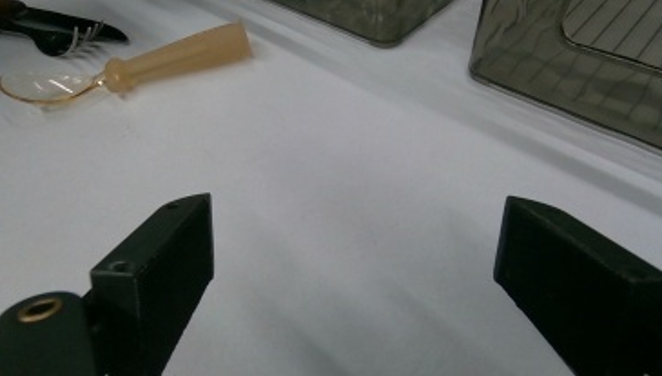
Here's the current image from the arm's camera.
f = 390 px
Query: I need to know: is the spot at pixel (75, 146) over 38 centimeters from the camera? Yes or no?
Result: no
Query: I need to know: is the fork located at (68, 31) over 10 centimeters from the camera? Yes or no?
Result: yes
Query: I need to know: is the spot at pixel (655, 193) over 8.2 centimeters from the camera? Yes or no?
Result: yes
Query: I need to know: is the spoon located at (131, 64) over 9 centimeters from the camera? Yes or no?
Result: yes
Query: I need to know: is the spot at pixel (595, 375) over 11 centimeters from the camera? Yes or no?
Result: no
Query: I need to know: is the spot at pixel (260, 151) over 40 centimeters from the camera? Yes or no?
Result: no
